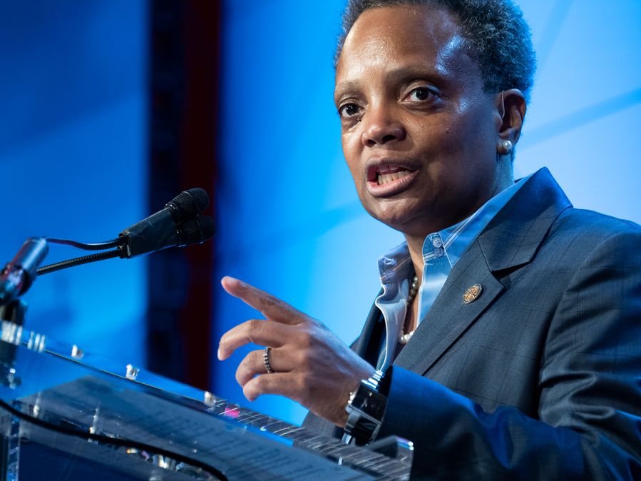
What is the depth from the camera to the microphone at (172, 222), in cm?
405.9
